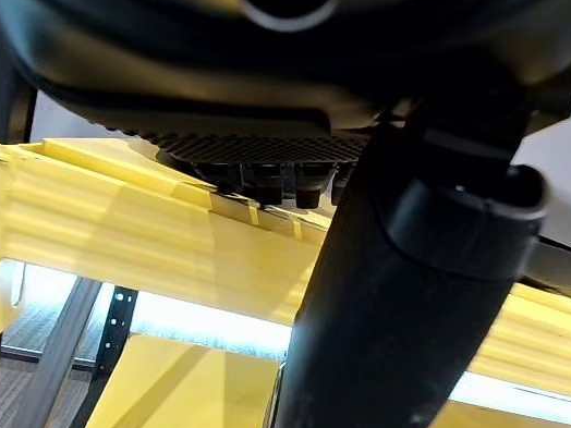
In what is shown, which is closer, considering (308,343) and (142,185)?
(308,343)

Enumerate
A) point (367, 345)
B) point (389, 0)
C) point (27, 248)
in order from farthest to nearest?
point (27, 248), point (367, 345), point (389, 0)

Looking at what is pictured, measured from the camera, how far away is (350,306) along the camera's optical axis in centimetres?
6.8

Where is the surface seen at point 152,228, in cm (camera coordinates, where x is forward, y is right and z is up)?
(13.6, -5.5, -0.6)

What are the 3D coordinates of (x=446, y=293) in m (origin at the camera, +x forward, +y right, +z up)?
(0.061, 0.031, -0.015)

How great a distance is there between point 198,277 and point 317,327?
7.9 centimetres

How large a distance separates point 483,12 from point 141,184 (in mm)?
124

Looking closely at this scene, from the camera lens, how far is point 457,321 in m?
0.06

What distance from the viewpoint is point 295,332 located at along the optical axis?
0.274 ft

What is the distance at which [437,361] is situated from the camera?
0.07m

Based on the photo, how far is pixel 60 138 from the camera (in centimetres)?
13.7

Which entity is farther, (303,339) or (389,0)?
(303,339)

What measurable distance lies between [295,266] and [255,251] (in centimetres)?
1.8

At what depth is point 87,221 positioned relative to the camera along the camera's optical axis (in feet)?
0.43

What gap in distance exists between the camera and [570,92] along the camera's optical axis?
2.33 inches

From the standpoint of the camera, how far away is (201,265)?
0.14 meters

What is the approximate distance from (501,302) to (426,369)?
0.02 metres

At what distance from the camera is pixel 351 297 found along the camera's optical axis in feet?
0.22

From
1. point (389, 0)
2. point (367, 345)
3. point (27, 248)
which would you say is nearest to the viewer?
point (389, 0)

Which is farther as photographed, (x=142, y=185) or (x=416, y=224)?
(x=142, y=185)

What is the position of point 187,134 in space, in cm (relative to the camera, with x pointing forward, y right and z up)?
(6.9, -2.0, 1.6)
